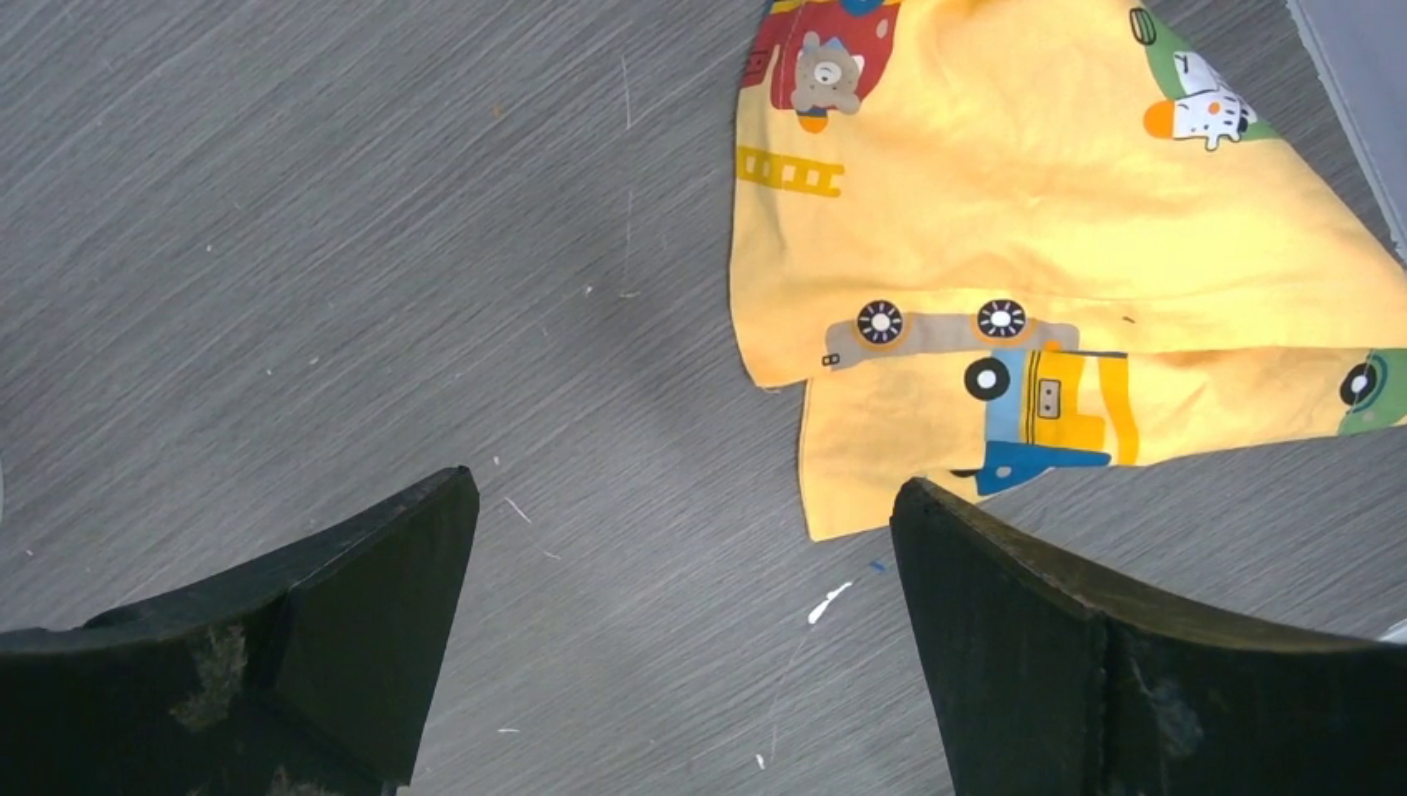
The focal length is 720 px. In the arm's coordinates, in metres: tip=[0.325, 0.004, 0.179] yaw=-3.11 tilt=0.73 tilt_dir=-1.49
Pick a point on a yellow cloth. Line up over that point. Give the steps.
Yellow cloth: pixel (1027, 206)
Where the gripper would land: (702, 391)
Offset right in the image ≈ 0.121 m
Offset up in the image ≈ 0.074 m
Image right, in the arm's axes = (cos(yaw), sin(yaw)) = (cos(-3.11), sin(-3.11)) = (-1.000, -0.032)
Image up, in the arm's axes = (-sin(yaw), cos(yaw)) = (0.032, -1.000)
Move = offset right × image right + offset up × image up = 0.121 × (-1.000, -0.032) + 0.074 × (0.032, -1.000) = (-0.119, -0.078) m
Target = tip + move = (0.325, 0.004) + (-0.119, -0.078) = (0.206, -0.074) m
Distance to move = √((-0.119)² + (-0.078)²) = 0.142 m
Already lined up (within 0.02 m)? 0.142 ≥ 0.02, so no
